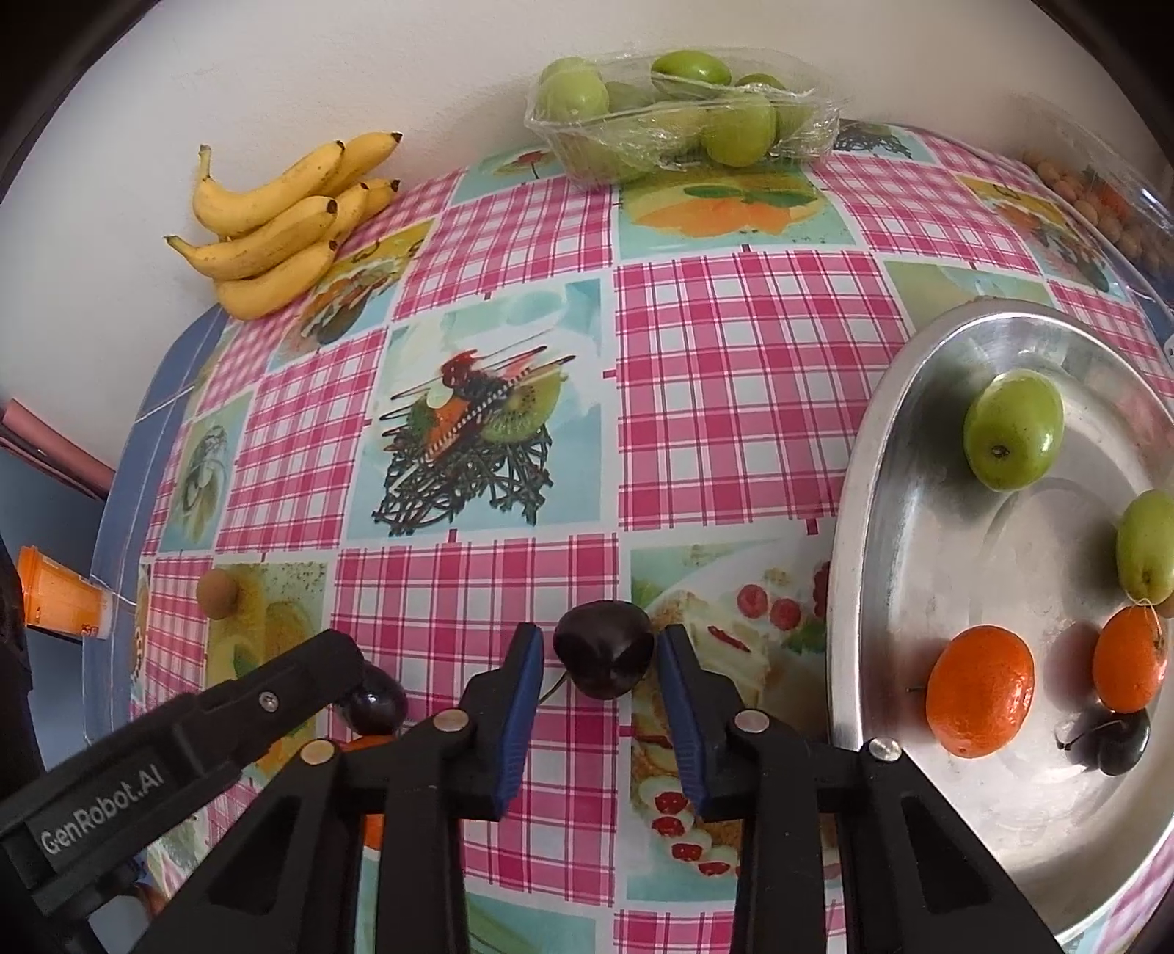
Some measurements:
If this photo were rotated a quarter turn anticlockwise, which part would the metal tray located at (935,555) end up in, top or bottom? top
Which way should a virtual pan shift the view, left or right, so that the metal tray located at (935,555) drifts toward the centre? right
